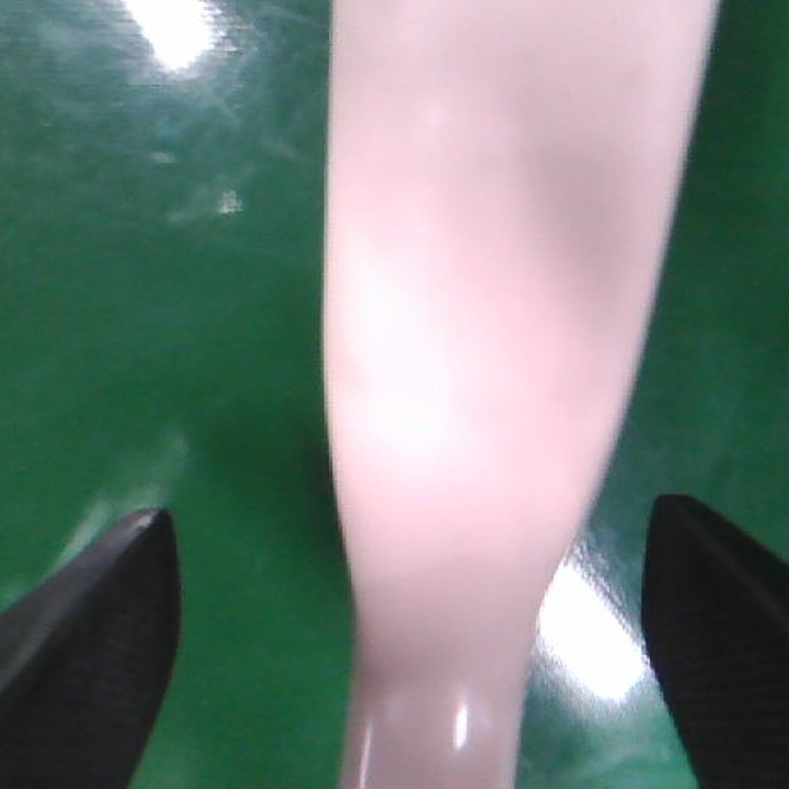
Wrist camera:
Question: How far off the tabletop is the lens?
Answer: Roughly 154 mm

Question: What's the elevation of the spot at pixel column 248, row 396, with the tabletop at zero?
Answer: Roughly 0 mm

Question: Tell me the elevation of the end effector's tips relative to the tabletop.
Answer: Roughly 54 mm

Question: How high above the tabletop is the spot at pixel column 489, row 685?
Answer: Roughly 63 mm

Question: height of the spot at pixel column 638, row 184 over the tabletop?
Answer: Roughly 60 mm

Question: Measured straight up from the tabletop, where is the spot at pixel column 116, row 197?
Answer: Roughly 0 mm

